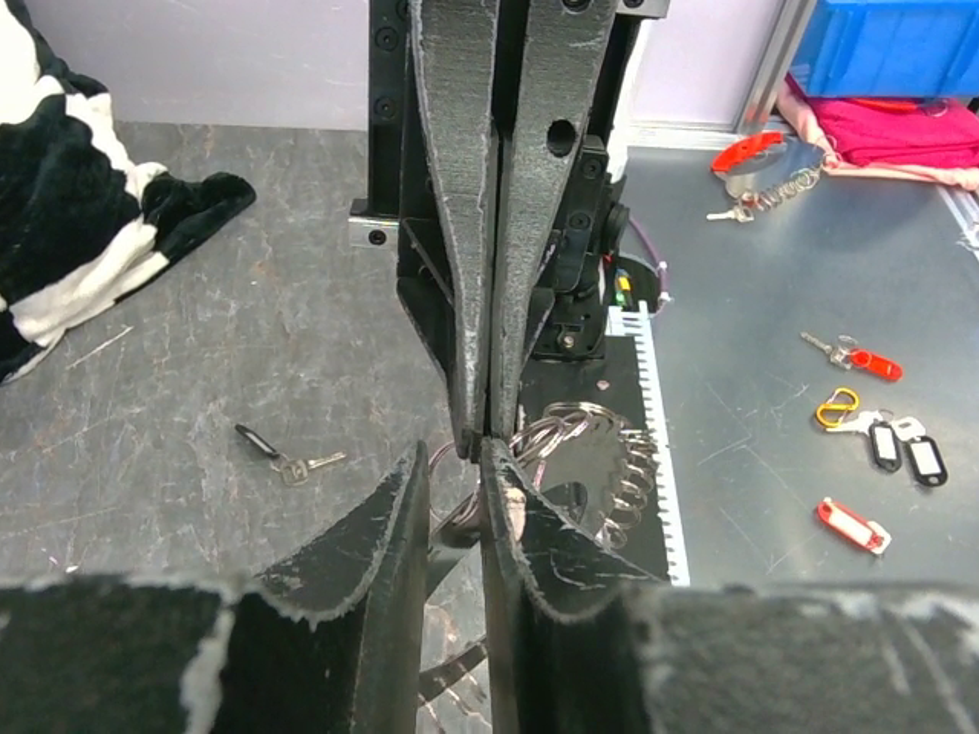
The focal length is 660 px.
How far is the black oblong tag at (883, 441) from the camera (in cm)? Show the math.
Physical size ≈ 4.5 cm
Edge pixels: (881, 422), (888, 472)
Size in the image = √((888 - 881)² + (472 - 422)²) = 50 px
Distance from the camera = focal length × physical size / size in the image = 660 × 4.5 / 50 = 59.4 cm
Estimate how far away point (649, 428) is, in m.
0.570
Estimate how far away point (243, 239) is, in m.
0.712
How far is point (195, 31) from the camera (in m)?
0.790
